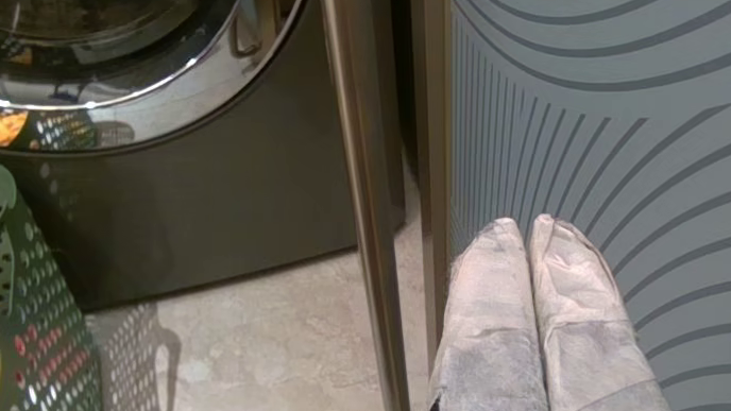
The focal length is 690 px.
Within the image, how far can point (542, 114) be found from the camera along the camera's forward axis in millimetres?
301

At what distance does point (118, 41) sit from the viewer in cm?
74.9

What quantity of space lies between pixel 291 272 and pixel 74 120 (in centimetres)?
36.1

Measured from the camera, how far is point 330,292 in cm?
99.6

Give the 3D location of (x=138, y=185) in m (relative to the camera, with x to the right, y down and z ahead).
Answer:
(-0.262, -0.022, 0.864)

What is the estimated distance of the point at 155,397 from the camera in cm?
90.8

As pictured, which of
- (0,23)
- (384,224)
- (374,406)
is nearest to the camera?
(384,224)

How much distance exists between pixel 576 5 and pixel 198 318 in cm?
83.3

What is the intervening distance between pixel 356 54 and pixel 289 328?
25.76 inches

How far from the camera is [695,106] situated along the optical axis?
189 mm

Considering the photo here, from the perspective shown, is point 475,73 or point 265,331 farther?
point 265,331

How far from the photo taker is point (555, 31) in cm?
26.8

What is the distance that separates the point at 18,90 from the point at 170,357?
376 millimetres

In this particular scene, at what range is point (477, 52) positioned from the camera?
361 millimetres

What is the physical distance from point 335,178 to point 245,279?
21.5 cm

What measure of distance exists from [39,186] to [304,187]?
0.296m

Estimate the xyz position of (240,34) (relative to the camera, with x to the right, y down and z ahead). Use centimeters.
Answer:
(-12.5, -17.6, 75.6)

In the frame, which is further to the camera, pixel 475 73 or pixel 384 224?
pixel 384 224

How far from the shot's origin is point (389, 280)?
49.2 cm

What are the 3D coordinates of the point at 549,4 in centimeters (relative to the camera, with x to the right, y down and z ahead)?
(7.2, -7.8, 26.7)

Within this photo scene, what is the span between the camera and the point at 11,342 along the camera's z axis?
655mm

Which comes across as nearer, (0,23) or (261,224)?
(0,23)

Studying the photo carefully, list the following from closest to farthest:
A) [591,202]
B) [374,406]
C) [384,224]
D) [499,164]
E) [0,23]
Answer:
[591,202] < [499,164] < [384,224] < [0,23] < [374,406]
